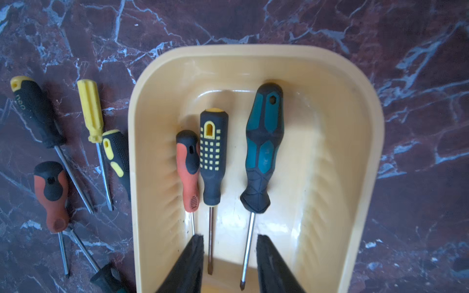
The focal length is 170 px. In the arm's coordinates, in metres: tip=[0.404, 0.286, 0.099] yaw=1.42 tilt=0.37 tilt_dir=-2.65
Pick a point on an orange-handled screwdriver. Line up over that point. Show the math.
Orange-handled screwdriver: at (188, 148)
Going straight down, the gripper lands at: (245, 193)
Offset right in the picture ≈ -0.056 m
Offset up in the picture ≈ 0.038 m
Picture right, in the arm's axes = (cos(yaw), sin(yaw)) = (cos(1.42), sin(1.42)) = (0.150, 0.989)
Picture up, in the arm's axes = (-sin(yaw), cos(yaw)) = (-0.989, 0.150)
Move = offset right × picture right + offset up × picture up = -0.056 × (0.150, 0.989) + 0.038 × (-0.989, 0.150) = (-0.046, -0.050) m
Goal = tip + move = (0.404, 0.286) + (-0.046, -0.050) = (0.358, 0.236) m
Length of the move = √((-0.046)² + (-0.050)²) = 0.068 m
Lined up already (within 0.02 m)? 0.068 ≥ 0.02, so no
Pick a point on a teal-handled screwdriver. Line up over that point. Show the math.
Teal-handled screwdriver: at (264, 127)
Going straight down, the gripper lands at: (245, 193)
Offset right in the picture ≈ 0.015 m
Offset up in the picture ≈ 0.058 m
Picture right, in the arm's axes = (cos(yaw), sin(yaw)) = (cos(1.42), sin(1.42)) = (0.150, 0.989)
Picture up, in the arm's axes = (-sin(yaw), cos(yaw)) = (-0.989, 0.150)
Move = offset right × picture right + offset up × picture up = 0.015 × (0.150, 0.989) + 0.058 × (-0.989, 0.150) = (-0.055, 0.024) m
Goal = tip + move = (0.404, 0.286) + (-0.055, 0.024) = (0.349, 0.310) m
Length of the move = √((-0.055)² + 0.024²) = 0.060 m
Lined up already (within 0.02 m)? 0.060 ≥ 0.02, so no
